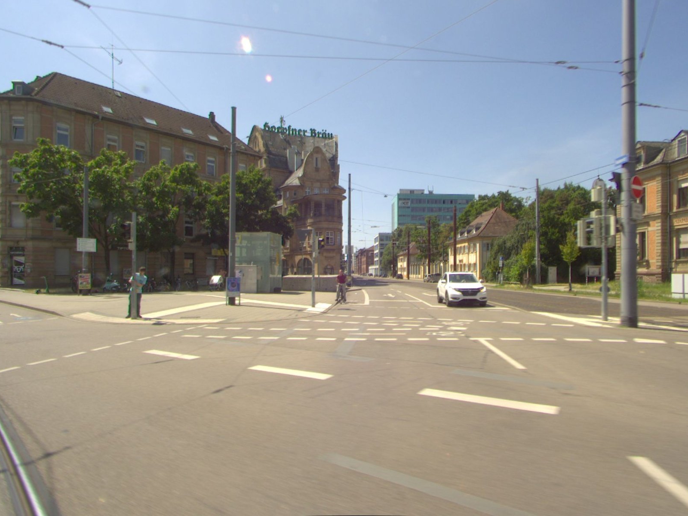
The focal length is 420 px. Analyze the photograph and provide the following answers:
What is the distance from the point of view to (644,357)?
23.1 ft

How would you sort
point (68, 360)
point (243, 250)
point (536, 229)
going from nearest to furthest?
point (68, 360) → point (243, 250) → point (536, 229)

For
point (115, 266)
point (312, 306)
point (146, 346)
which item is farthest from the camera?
point (115, 266)

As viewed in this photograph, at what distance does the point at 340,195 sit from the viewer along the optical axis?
6810 cm

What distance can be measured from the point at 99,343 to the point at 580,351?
10.0 metres

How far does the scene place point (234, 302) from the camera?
19967 mm

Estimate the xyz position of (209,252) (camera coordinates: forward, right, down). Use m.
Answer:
(48.56, -15.24, -0.59)

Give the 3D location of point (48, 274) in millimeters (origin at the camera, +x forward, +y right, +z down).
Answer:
(37142, -25429, 1416)

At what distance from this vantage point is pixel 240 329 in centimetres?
1242

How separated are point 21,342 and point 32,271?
3284cm

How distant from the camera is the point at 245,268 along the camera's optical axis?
95.2 ft

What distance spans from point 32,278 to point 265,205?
800 inches

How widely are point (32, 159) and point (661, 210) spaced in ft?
167

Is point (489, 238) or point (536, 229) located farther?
point (489, 238)

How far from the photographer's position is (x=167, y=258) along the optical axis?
45259 millimetres

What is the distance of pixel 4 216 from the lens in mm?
36347

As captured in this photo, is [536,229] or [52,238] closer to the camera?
[52,238]

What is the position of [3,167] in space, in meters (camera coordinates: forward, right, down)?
(36.80, -28.87, -7.40)

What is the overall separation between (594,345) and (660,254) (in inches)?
1465

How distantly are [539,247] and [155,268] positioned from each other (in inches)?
1773

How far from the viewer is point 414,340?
9.39 metres

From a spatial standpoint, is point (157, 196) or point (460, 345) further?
point (157, 196)

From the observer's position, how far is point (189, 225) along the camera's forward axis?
50164mm
